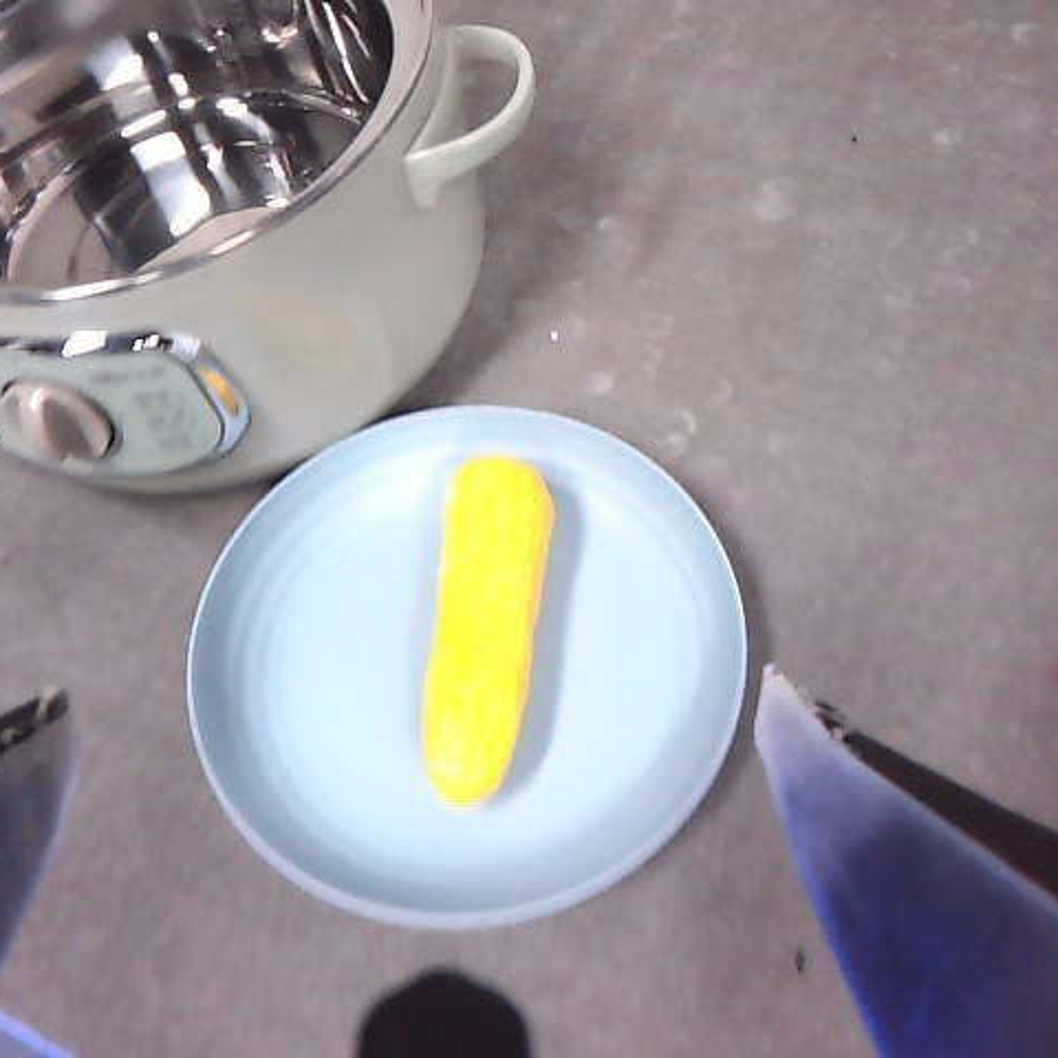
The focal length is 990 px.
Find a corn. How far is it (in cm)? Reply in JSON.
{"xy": [488, 627], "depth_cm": 33.8}
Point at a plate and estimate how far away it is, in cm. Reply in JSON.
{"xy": [300, 662], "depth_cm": 38.2}
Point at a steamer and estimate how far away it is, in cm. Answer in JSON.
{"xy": [322, 309], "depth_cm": 35.4}
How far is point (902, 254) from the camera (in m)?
0.437
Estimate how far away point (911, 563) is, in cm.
36.5
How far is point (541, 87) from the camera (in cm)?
53.9
